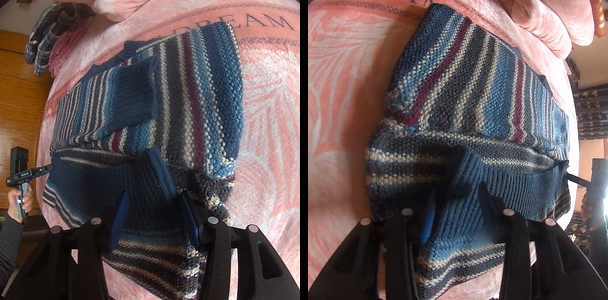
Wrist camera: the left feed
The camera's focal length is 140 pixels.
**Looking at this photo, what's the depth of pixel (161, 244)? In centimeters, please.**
11.2 centimeters

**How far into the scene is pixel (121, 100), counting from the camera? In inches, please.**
7.1 inches

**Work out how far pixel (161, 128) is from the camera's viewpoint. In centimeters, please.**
13.7 centimeters

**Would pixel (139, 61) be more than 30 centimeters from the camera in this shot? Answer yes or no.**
no

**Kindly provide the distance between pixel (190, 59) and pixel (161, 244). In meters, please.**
0.186 meters

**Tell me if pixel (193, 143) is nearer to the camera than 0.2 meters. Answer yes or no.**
yes

